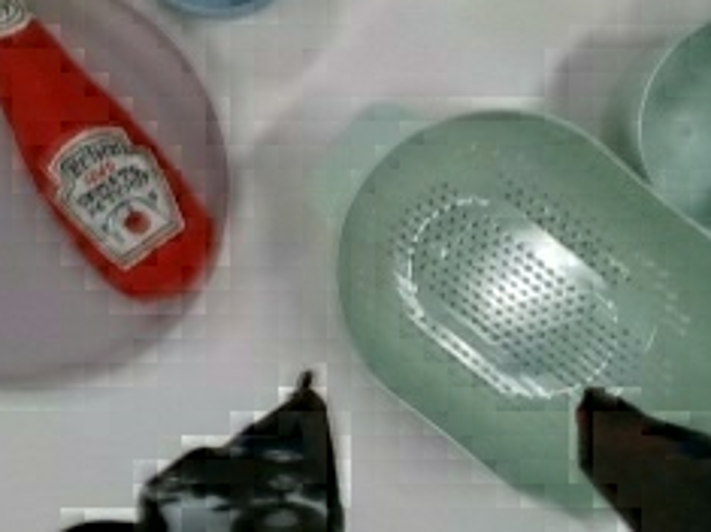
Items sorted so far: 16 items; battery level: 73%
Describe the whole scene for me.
A red ketchup bottle lies on a round, pale pinkish plate at the left, and a green colander with many small holes sits on the right. Part of another round green item shows at the right edge, and a bit of something blue at the top. Dark gripper fingers reach in from the bottom, over a white surface.
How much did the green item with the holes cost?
I can't tell its price from the photo.
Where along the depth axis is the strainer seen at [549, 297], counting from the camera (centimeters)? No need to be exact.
56 centimetres
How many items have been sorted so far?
16 items
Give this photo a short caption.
Kitchen items on a white surface
